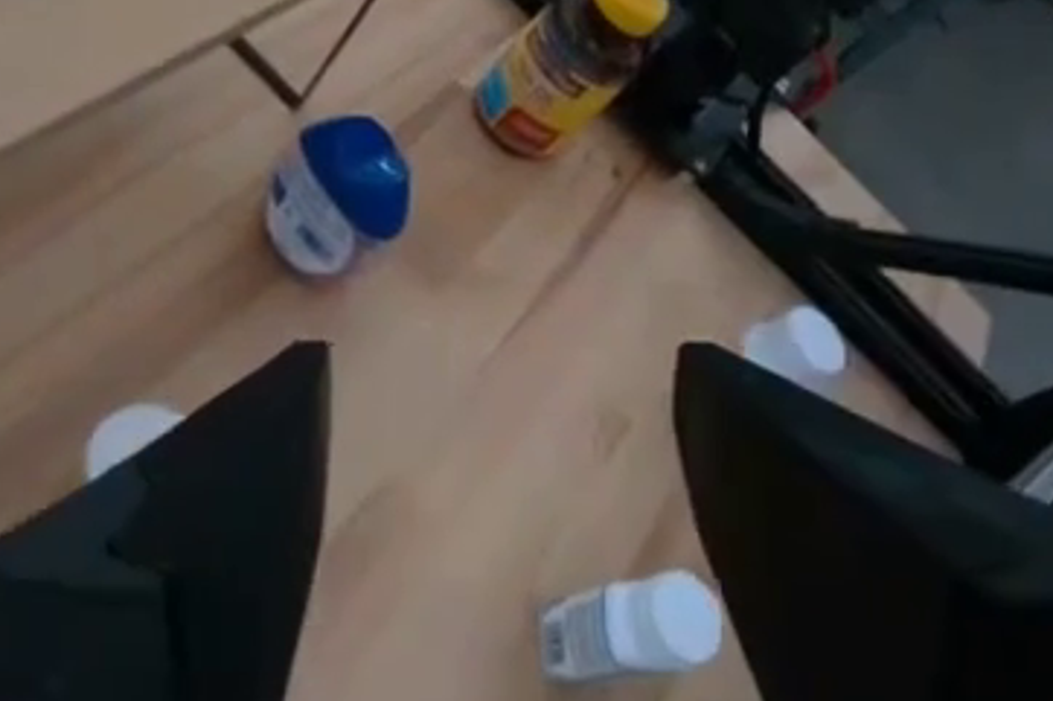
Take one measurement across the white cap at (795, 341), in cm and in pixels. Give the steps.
Physical span ≈ 5.2 cm
Edges: (761, 324), (845, 365)
Span in the image = √((845 - 761)² + (365 - 324)²) = 93 px
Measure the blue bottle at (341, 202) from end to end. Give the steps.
Physical span ≈ 6.4 cm
Edges: (298, 140), (372, 248)
Span in the image = √((372 - 298)² + (248 - 140)²) = 131 px
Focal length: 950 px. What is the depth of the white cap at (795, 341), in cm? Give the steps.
Distance = focal length · physical span / span in the image = 950 · 5.2 / 93 = 53.1 cm
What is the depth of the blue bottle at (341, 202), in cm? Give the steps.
Distance = focal length · physical span / span in the image = 950 · 6.4 / 131 = 46.4 cm
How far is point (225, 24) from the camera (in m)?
0.372
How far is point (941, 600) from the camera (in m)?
0.061
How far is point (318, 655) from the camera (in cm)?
41.5
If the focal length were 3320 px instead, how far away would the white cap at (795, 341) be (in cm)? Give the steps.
Distance = focal length · physical span / span in the image = 3320 · 5.2 / 93 = 185.6 cm
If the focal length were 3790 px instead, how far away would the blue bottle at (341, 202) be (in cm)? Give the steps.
Distance = focal length · physical span / span in the image = 3790 · 6.4 / 131 = 185.2 cm
